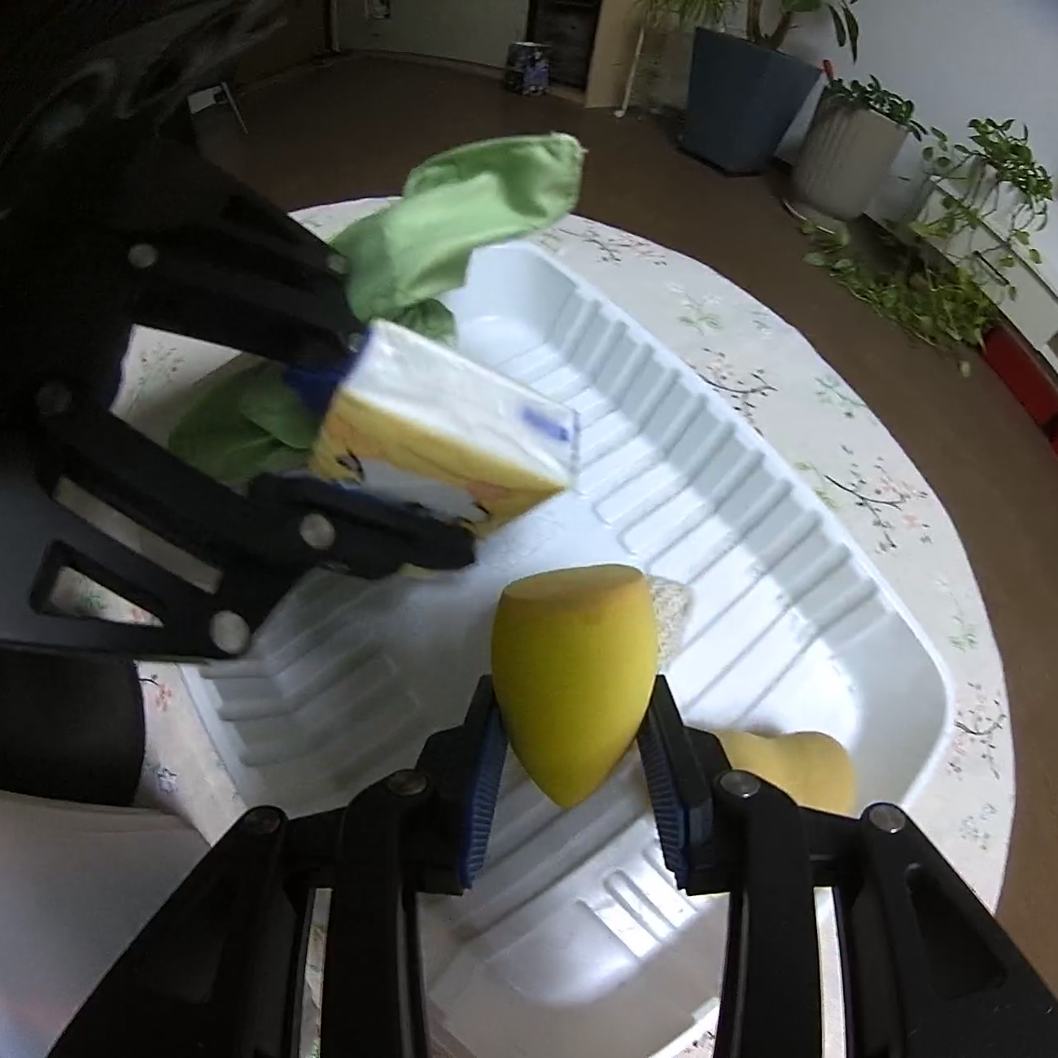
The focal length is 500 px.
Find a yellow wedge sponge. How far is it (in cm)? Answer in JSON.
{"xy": [575, 640], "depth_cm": 10.2}
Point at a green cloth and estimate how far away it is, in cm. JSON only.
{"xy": [485, 192], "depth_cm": 9.9}
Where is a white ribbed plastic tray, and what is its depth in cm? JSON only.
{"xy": [575, 949], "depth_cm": 12.0}
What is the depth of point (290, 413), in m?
0.137
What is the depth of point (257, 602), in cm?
8.0
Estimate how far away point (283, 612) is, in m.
0.147
